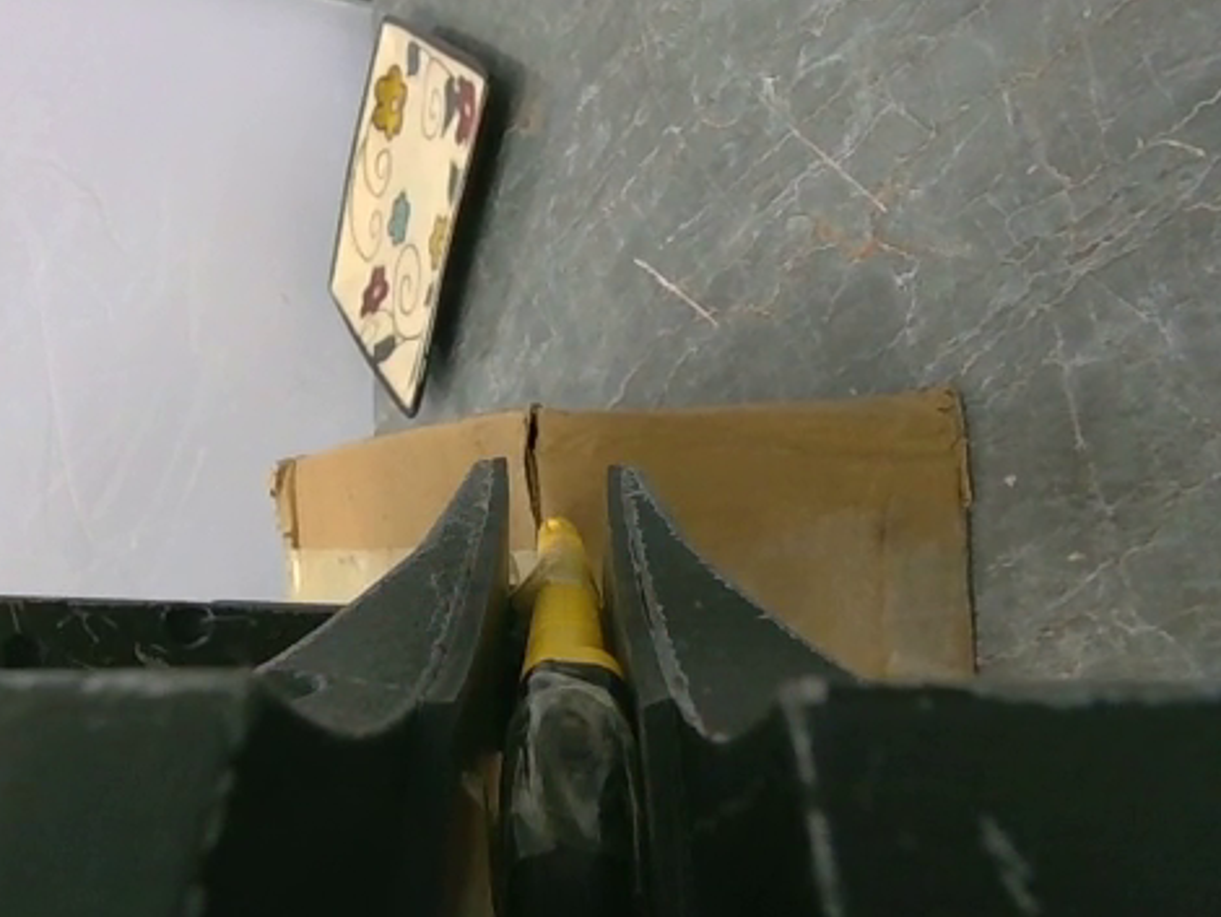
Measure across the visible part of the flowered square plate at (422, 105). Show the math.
True span ~ 21.0 cm
Edge pixels: (367, 356), (437, 45)
Span in pixels = sqrt((437 - 367)**2 + (356 - 45)**2) = 319 px
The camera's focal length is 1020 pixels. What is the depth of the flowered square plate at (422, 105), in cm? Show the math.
Distance = focal length * true span / span in pixels = 1020 * 21.0 / 319 = 67.1 cm
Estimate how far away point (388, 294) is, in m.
0.683
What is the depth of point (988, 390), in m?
0.278
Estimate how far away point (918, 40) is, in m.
0.308
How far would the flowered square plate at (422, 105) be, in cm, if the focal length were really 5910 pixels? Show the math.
Distance = focal length * true span / span in pixels = 5910 * 21.0 / 319 = 389.1 cm
